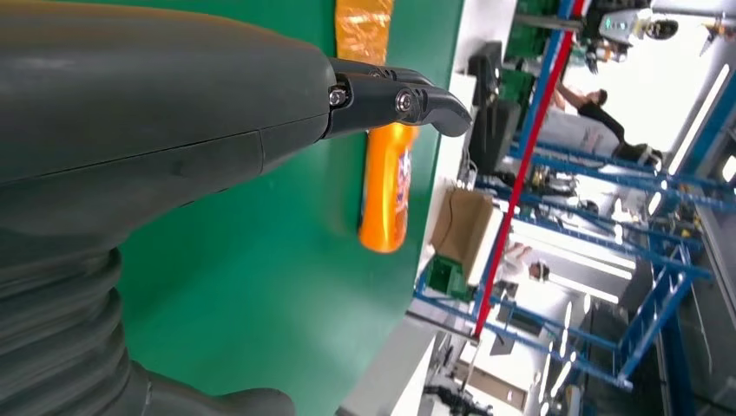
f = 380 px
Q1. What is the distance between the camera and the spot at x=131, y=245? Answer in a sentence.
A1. The photo places the spot at x=131, y=245 at a depth of 281 mm.

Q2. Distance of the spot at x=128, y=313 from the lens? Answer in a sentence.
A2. The scene depth at the spot at x=128, y=313 is 295 mm.

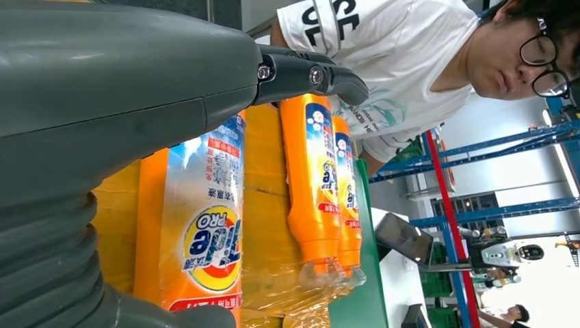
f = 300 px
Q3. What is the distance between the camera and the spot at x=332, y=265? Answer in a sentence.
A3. The photo places the spot at x=332, y=265 at a depth of 404 mm.

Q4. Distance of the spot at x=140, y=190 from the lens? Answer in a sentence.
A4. The scene depth at the spot at x=140, y=190 is 240 mm.

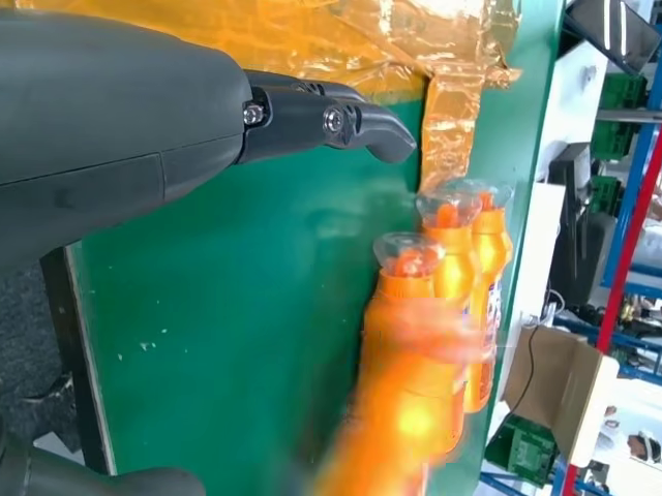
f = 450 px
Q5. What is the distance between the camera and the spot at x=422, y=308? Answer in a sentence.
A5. The photo places the spot at x=422, y=308 at a depth of 379 mm.

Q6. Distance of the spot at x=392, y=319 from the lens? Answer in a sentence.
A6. The scene depth at the spot at x=392, y=319 is 382 mm.

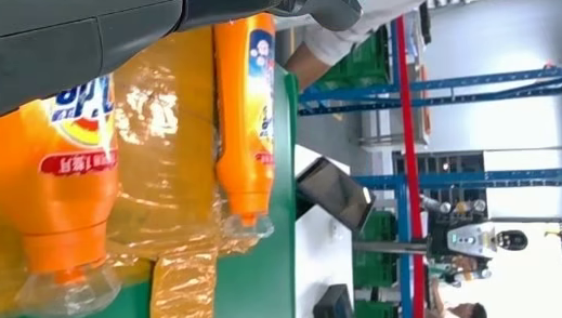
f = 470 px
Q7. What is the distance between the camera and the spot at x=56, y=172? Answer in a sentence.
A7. The photo places the spot at x=56, y=172 at a depth of 266 mm.

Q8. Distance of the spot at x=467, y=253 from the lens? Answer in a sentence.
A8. The scene depth at the spot at x=467, y=253 is 4263 mm.

